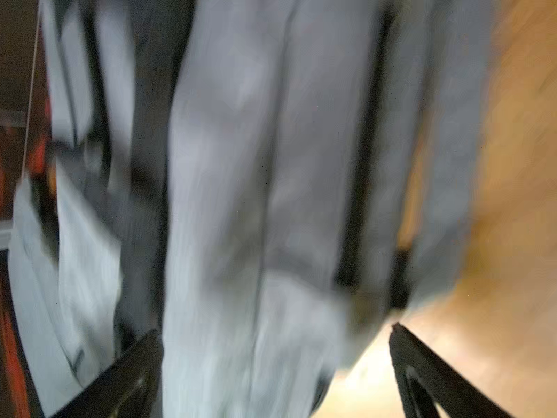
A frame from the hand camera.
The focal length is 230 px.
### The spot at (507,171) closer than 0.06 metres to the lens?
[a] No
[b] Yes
[a]

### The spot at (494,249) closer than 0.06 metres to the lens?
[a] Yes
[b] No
[b]

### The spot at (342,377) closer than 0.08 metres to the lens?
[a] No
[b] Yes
[a]

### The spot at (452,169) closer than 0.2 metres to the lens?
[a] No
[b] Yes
[b]

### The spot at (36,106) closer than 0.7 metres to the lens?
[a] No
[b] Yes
[b]

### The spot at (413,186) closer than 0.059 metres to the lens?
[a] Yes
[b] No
[b]

